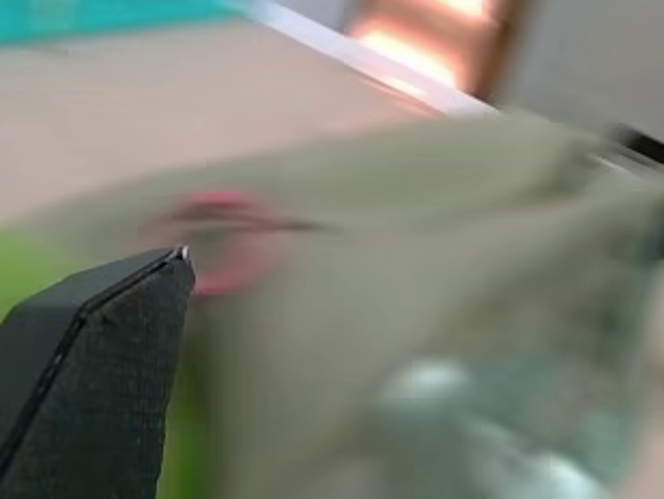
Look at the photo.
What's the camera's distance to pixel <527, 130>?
roughly 253 mm
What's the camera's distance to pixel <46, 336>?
roughly 75 mm
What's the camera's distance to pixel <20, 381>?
roughly 70 mm
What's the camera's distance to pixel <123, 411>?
roughly 82 mm
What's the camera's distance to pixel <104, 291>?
roughly 84 mm
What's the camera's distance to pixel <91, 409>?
roughly 76 mm
